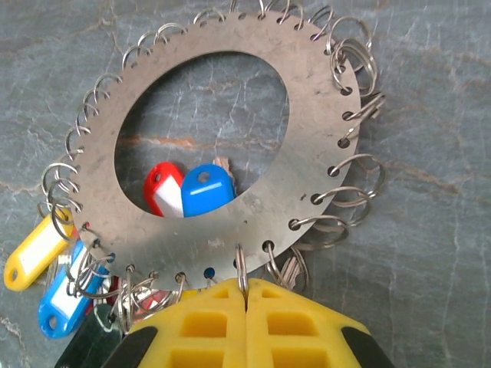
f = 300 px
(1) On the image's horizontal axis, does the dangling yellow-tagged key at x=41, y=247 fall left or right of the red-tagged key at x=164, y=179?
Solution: left
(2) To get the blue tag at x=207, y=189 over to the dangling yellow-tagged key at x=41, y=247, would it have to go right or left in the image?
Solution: left
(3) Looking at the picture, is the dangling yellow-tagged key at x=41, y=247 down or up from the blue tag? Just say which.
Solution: down
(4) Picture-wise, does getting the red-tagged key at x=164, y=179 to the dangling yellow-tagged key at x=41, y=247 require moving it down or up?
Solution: down
